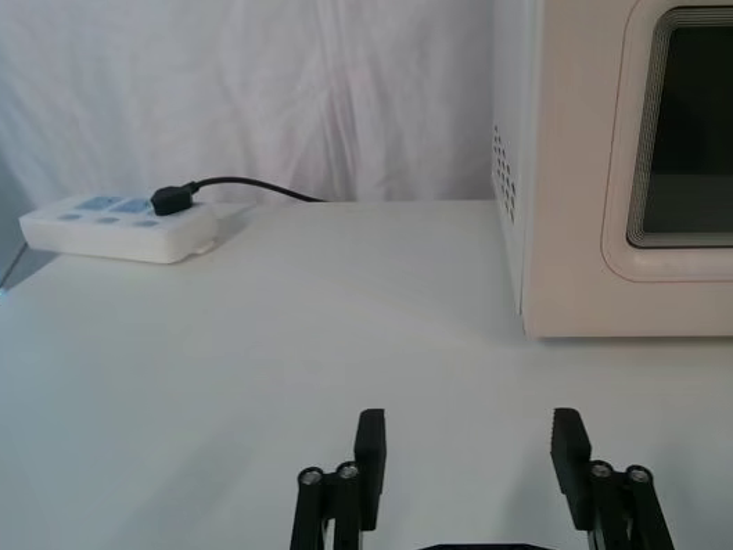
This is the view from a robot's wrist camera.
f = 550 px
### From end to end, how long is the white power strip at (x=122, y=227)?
I make the white power strip at (x=122, y=227) about 181 mm.

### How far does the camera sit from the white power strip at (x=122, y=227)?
The white power strip at (x=122, y=227) sits about 469 mm away.

